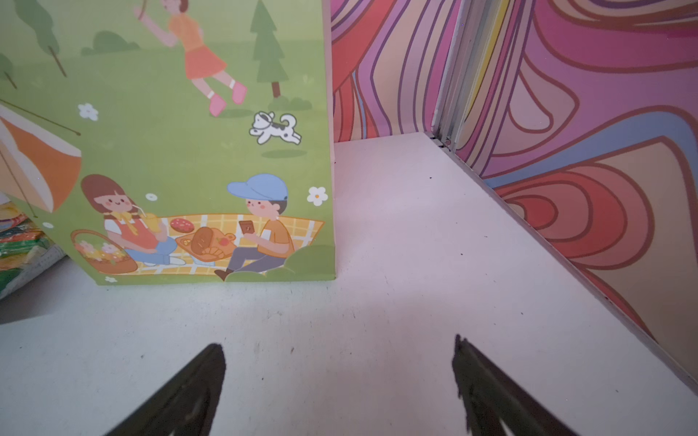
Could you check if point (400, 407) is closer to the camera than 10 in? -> yep
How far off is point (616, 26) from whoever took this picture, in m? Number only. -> 0.213
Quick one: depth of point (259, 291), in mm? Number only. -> 212
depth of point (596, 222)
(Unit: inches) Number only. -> 9.8
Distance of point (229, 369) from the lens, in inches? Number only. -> 6.6
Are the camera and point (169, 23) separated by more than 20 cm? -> nope
